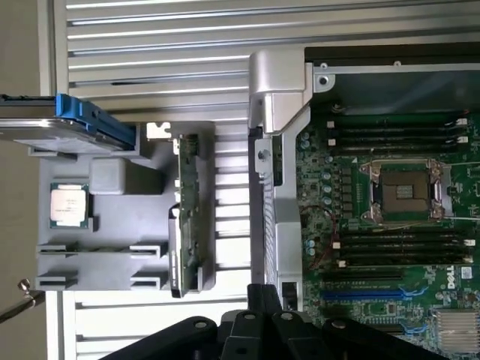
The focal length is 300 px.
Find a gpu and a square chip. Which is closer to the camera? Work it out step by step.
Gpu: pixel (188, 196), depth ≈ 29.8 cm
Square chip: pixel (70, 205), depth ≈ 34.9 cm
Comparison: 29.8 < 34.9
Answer: gpu
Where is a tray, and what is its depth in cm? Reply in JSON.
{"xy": [113, 226], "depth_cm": 36.1}
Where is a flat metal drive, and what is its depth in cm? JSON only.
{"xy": [37, 126], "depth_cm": 22.3}
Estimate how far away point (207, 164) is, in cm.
36.4
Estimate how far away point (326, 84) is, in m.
0.200
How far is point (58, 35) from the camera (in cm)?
37.8
